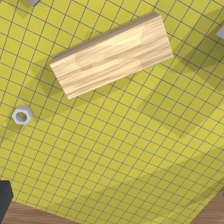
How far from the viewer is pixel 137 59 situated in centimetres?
24.6

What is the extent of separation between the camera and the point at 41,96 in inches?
11.81

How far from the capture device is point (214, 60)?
286 mm

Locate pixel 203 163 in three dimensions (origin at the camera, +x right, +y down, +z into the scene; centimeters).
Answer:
(12.1, 6.8, 34.8)

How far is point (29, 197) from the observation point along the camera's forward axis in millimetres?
367

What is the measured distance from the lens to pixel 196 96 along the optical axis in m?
0.30

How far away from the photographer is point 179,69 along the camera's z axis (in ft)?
0.95

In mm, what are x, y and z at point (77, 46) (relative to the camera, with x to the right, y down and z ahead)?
(-34, -66, 268)

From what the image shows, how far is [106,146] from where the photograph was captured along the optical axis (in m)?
0.33

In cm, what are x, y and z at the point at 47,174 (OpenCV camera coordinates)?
(-8.6, 8.4, 35.0)

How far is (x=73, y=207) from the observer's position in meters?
0.38

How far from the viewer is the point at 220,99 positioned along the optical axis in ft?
1.01
